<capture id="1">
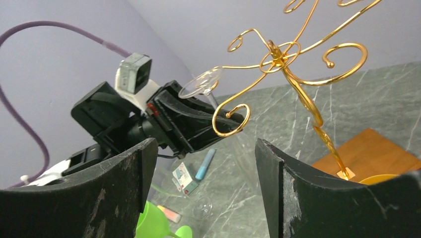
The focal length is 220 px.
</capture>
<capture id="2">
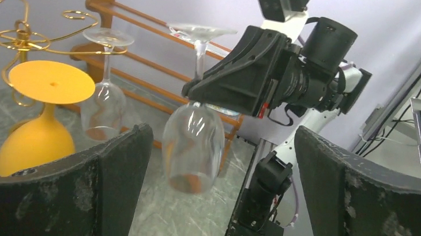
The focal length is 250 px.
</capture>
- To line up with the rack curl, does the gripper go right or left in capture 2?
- left
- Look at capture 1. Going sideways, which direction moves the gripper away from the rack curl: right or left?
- left
